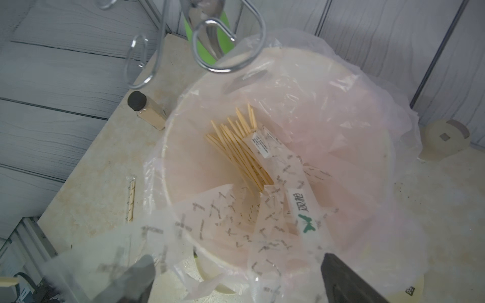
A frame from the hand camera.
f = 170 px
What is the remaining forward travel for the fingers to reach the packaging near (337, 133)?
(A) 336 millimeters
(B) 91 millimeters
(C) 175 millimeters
B
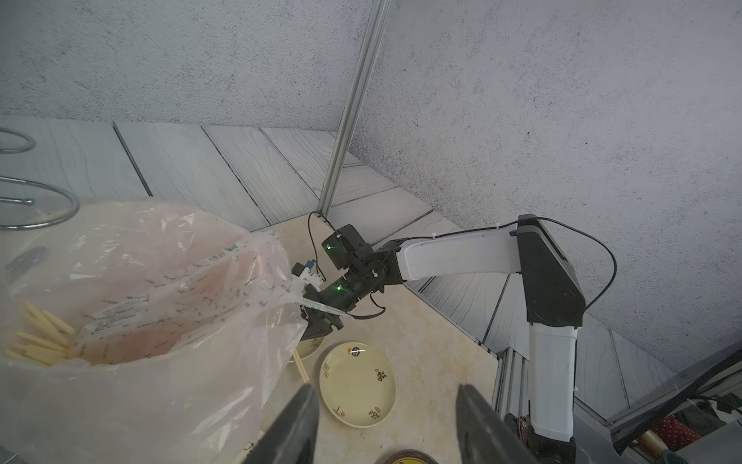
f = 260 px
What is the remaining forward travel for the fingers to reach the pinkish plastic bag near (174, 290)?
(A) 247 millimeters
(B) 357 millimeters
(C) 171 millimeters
C
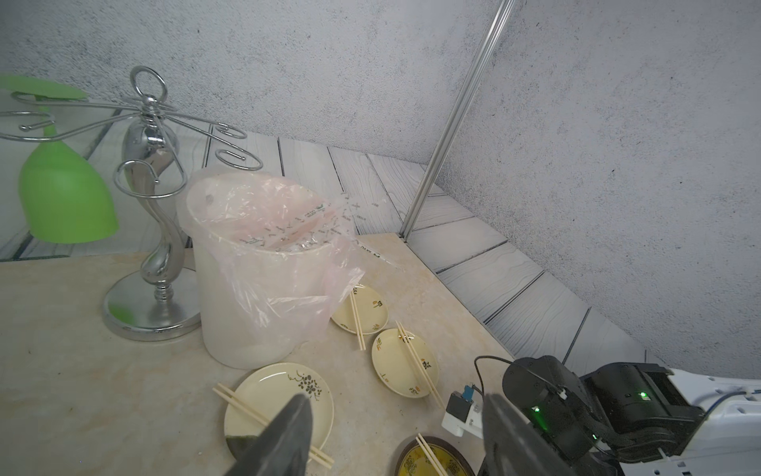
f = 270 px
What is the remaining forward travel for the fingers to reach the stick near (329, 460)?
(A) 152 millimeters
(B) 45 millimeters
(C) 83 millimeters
A
